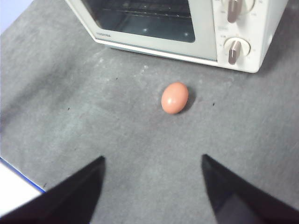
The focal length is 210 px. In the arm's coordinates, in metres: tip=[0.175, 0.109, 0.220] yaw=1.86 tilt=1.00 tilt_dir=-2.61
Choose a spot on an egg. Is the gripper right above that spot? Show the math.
Egg: pixel (175, 97)
Going straight down, the gripper lands at: (205, 212)
Error right in the image: about -0.020 m
Error up in the image: about 0.167 m
Image right, in the arm's axes = (cos(yaw), sin(yaw)) = (cos(1.86), sin(1.86)) = (-0.285, 0.958)
Image up, in the arm's axes = (-sin(yaw), cos(yaw)) = (-0.958, -0.285)
Move = error right * image right + error up * image up = -0.020 * (-0.285, 0.958) + 0.167 * (-0.958, -0.285) = (-0.154, -0.067) m
Goal = tip + move = (0.175, 0.109) + (-0.154, -0.067) = (0.021, 0.042) m
Length of the move = sqrt((-0.154)^2 + (-0.067)^2) = 0.168 m
Lined up (within 0.02 m)? 0.168 >= 0.02, so no
